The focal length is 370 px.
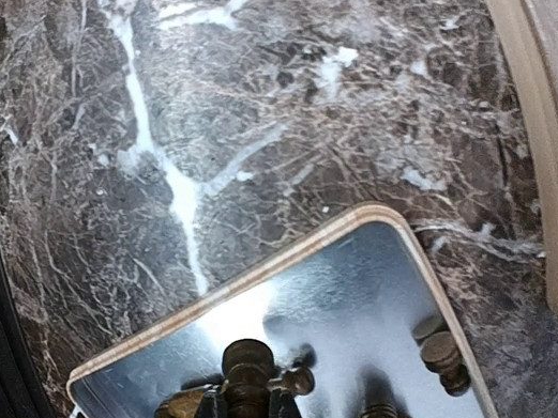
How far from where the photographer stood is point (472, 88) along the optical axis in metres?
0.110

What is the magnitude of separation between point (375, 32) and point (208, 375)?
0.482 feet

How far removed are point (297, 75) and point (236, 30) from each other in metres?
0.027

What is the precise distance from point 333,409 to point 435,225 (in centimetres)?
8.6

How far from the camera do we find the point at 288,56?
0.117m

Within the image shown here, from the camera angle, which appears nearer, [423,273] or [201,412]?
[201,412]

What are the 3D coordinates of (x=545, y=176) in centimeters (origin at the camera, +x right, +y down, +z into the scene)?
(9.2, -1.2, 10.4)

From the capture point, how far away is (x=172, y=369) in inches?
5.67

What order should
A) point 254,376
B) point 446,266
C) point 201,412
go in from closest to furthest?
point 201,412 → point 254,376 → point 446,266

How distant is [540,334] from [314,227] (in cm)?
10.7

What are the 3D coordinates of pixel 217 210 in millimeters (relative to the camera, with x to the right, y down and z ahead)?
(-22, 0, 130)

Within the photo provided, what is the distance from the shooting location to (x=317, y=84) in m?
0.117

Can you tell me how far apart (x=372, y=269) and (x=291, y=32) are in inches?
3.39

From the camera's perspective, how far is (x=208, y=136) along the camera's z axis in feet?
0.412

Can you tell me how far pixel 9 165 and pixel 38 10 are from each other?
0.246 feet

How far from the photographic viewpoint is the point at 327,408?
13.8 cm

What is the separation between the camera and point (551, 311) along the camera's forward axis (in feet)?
0.387

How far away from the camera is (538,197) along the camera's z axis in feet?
0.368

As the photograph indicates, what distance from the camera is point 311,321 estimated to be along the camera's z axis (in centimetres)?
13.1

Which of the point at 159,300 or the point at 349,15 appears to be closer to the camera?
the point at 349,15

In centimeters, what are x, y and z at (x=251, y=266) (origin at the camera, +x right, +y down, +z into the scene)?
(-1.0, 2.1, 13.2)

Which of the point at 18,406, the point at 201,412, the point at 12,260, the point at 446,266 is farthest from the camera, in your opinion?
the point at 18,406

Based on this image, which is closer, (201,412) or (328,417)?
(201,412)
